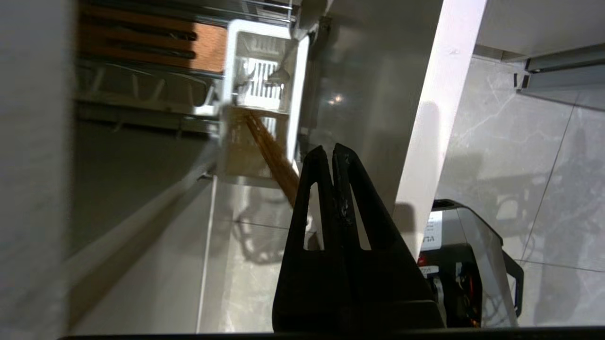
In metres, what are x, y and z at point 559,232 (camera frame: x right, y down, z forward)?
(0.877, 0.194, 1.016)

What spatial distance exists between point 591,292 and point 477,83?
0.90 meters

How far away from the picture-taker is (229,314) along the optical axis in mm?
1033

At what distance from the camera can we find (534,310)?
43.04 inches

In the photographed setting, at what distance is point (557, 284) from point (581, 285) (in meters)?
0.09

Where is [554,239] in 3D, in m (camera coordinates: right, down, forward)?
(0.865, 0.221, 1.023)

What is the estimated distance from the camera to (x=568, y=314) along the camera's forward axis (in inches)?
43.62

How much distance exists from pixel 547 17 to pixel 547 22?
0.03m

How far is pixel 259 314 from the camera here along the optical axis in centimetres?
103.8

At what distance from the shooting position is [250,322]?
1.05 meters

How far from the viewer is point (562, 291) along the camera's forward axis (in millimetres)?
1079

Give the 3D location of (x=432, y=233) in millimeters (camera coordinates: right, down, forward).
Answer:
(305, 137, 703)

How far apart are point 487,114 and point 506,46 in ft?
0.69

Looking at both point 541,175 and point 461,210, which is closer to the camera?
point 461,210

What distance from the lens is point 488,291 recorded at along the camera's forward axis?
0.75m

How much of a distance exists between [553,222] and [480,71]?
57.7cm

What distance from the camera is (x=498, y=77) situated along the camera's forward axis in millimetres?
890

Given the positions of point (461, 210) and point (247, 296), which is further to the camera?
point (247, 296)

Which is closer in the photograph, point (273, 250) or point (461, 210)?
point (461, 210)

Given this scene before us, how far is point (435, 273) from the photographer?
745 millimetres

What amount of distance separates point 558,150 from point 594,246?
15.62 inches
